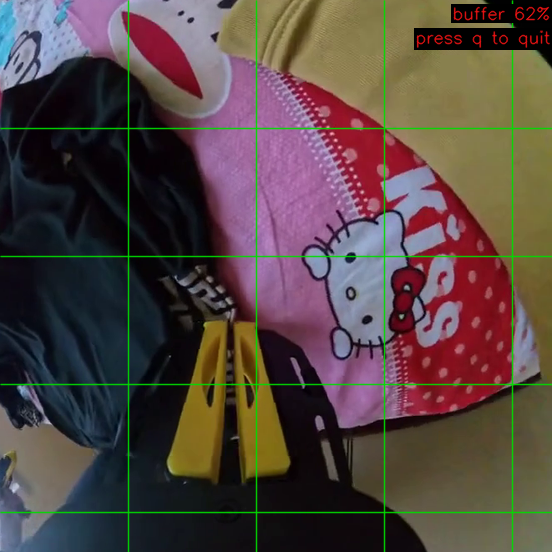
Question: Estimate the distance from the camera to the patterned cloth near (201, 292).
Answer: Depth: 17.0 centimetres.

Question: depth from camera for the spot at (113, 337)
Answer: It's roughly 20.0 centimetres from the lens.

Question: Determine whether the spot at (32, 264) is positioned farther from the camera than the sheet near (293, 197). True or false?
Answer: true

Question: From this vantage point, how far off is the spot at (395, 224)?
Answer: The camera is 14.6 centimetres from the spot at (395, 224).

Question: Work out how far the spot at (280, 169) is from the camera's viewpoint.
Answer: About 15.1 centimetres from the camera.

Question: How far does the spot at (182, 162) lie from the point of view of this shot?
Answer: The spot at (182, 162) sits about 16.0 centimetres away.

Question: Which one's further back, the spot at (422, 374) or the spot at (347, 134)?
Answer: It would be the spot at (422, 374).

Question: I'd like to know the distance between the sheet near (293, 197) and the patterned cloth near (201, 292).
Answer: I'd say 9.4 centimetres.

